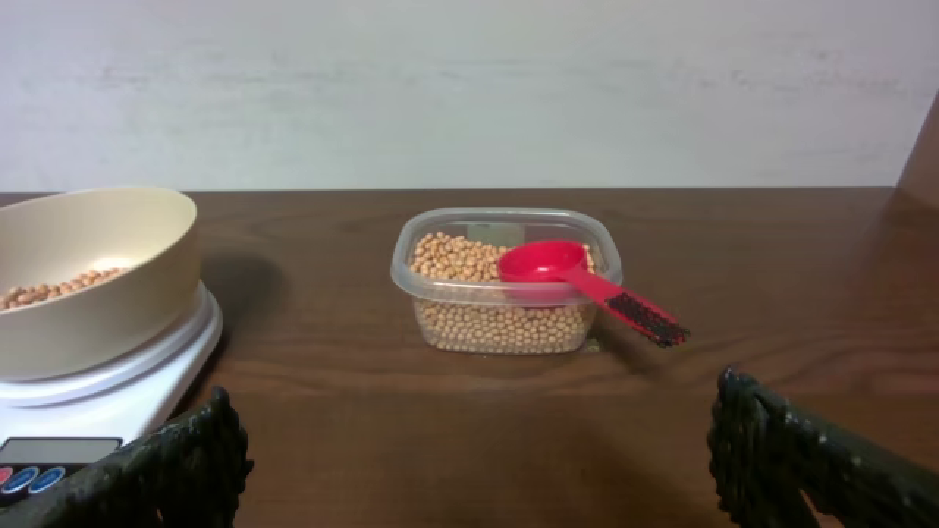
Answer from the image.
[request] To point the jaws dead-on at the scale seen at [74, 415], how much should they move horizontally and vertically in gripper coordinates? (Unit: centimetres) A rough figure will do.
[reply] Move the gripper 23 centimetres left and 13 centimetres down.
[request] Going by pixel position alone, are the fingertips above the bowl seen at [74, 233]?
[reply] No.
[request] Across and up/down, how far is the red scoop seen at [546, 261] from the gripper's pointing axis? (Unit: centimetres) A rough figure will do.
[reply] You'd move 6 centimetres right and 8 centimetres down.
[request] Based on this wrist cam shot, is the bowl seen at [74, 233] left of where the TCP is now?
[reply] Yes.
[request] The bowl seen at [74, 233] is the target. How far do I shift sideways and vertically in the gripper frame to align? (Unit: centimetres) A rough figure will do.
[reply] The in-plane displacement from the gripper axis to the bowl seen at [74, 233] amounts to 30 centimetres left and 6 centimetres down.
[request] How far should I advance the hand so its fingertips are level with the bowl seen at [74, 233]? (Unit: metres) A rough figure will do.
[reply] It's 0.26 metres.
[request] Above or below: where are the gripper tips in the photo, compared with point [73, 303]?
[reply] In the photo, the gripper tips are below point [73, 303].
